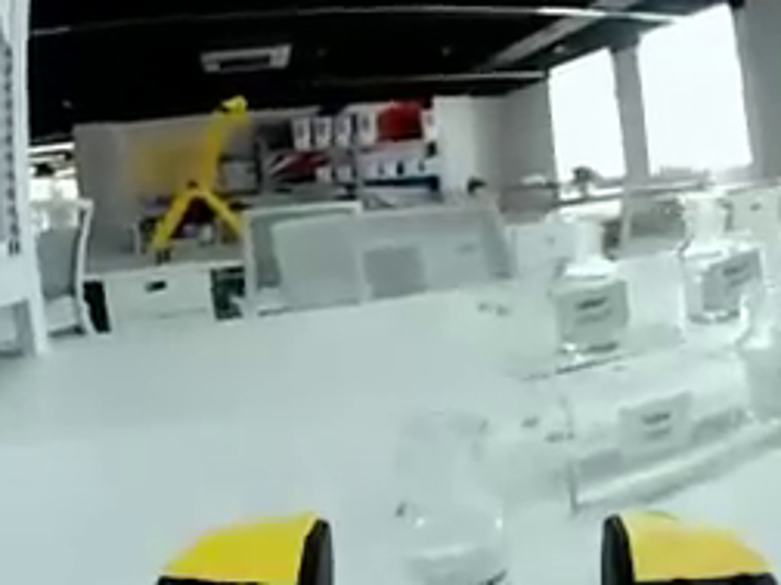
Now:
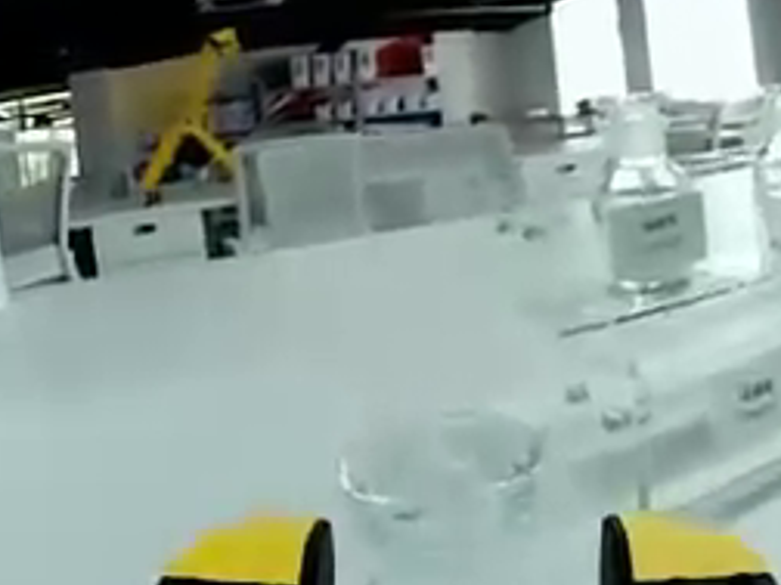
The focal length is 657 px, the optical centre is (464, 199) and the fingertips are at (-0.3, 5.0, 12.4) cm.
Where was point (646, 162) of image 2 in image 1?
[587, 258]
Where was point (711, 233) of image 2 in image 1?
[634, 309]
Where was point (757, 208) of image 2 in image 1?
[680, 288]
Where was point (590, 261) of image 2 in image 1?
[542, 329]
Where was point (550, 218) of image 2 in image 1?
[513, 299]
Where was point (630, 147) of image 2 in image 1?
[578, 245]
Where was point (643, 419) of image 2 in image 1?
[574, 438]
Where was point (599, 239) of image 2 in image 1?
[550, 314]
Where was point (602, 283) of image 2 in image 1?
[551, 345]
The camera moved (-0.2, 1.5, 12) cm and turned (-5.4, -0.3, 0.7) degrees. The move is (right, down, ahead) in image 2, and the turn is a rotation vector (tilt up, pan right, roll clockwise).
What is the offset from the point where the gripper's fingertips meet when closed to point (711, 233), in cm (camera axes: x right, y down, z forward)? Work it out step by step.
Match in image 1: (634, 309)
Lens distortion: small
With the camera's turn undone = (634, 309) rotated by (5.4, 0.3, -0.7) degrees = (637, 244)
Shift in x = 637 − 711 = -74 px
Pixels from centre = 637 − 464 = 173 px
Depth = (focal length × move right − pixels from centre × move ahead) / shift = (657 × (-0.2) − 173 × 12) / (-74) = (-131.4 − 2076) / (-74) = -2207.4 / (-74) = 29.8 cm
Right of the camera ≈ 11.8 cm
Down from the camera ≈ 1.6 cm
From the fingertips = (right, down, depth) − fingertips = (11.8, 1.6, 29.8) − (-0.3, 5.0, 12.4) = (12.1, -3.4, 17.4) cm
Is that point where the fingertips would close? no
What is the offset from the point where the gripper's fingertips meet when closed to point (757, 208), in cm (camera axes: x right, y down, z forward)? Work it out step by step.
Match in image 1: (680, 288)
Lens distortion: too large to triangulate
Depth ≈ 30.8 cm
Right of the camera ≈ 14.8 cm
Down from the camera ≈ 0.5 cm
From the fingertips = (right, down, depth) − fingertips = (14.8, 0.5, 30.8) − (-0.3, 5.0, 12.4) = (15.1, -4.5, 18.4) cm
Is that point where the fingertips would close? no
